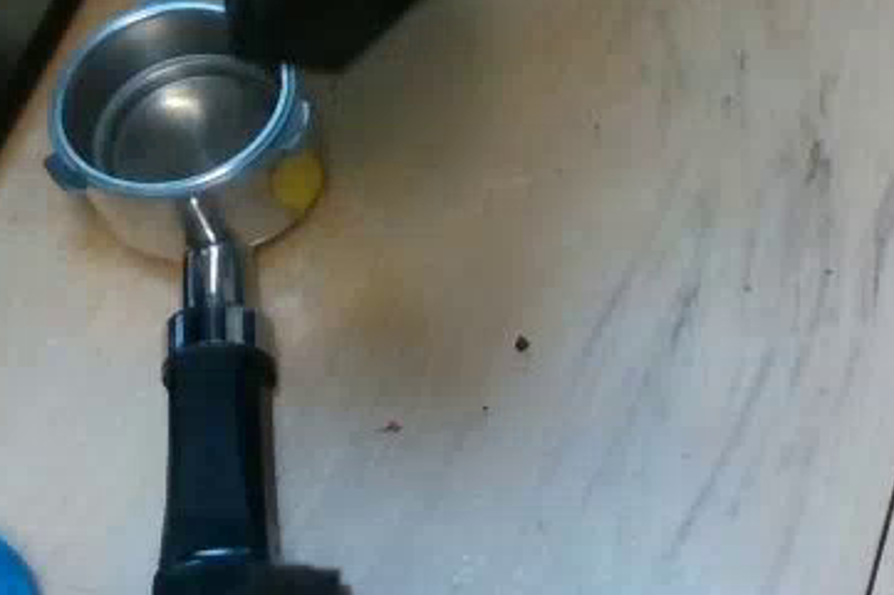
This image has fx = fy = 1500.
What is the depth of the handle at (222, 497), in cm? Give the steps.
Physical span ≈ 2.2 cm
Edges: (168, 495), (269, 500)
Span in pixels = √((269 - 168)² + (500 - 495)²) = 101 px
Distance from the camera = focal length × physical span / span in pixels = 1500 × 2.2 / 101 = 32.7 cm
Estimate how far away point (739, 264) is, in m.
0.40
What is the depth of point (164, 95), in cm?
38.9
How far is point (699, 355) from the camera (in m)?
0.38
